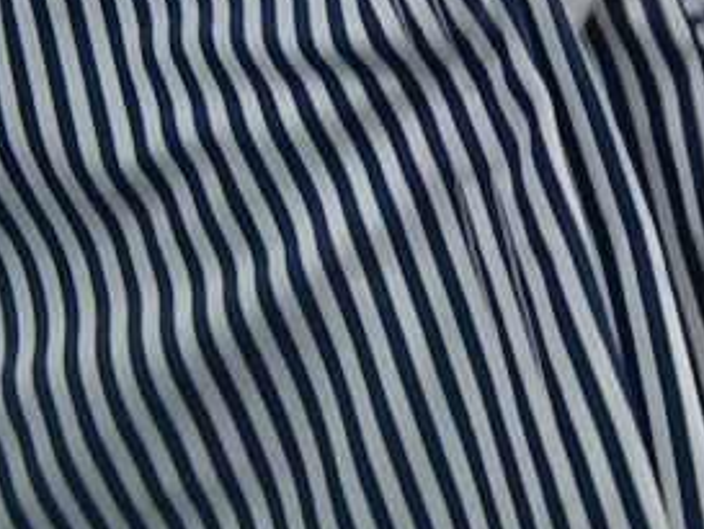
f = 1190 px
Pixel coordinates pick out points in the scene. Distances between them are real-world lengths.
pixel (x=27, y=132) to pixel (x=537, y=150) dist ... 9.5 centimetres
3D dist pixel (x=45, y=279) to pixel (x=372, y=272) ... 6.4 centimetres
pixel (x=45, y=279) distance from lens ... 23.1 centimetres
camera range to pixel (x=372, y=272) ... 21.1 centimetres
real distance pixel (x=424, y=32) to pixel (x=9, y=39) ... 8.1 centimetres
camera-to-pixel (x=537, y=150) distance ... 20.6 centimetres
